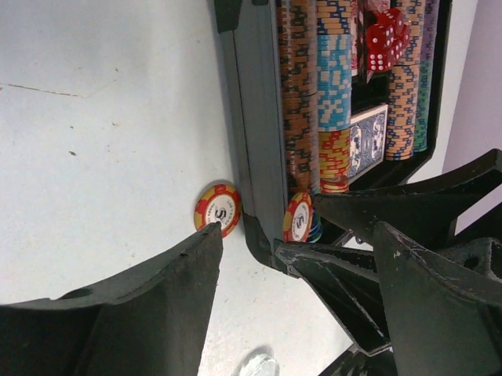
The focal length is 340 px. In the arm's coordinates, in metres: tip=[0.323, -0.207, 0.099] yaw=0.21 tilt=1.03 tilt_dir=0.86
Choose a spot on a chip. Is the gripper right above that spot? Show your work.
Chip: at (218, 205)
Spot straight below the gripper: (173, 191)
Error right in the image ≈ 0.031 m
Error up in the image ≈ -0.018 m
Image right, in the arm's axes = (cos(yaw), sin(yaw)) = (cos(0.21), sin(0.21)) = (0.978, 0.208)
Image up, in the arm's axes = (-sin(yaw), cos(yaw)) = (-0.208, 0.978)
Move = error right × image right + error up × image up = 0.031 × (0.978, 0.208) + (-0.018) × (-0.208, 0.978) = (0.034, -0.011) m
New position = tip + move = (0.323, -0.207) + (0.034, -0.011) = (0.357, -0.218) m
Distance to move = √(0.034² + (-0.011)²) = 0.036 m
Lined up (within 0.02 m)? 0.036 ≥ 0.02, so no
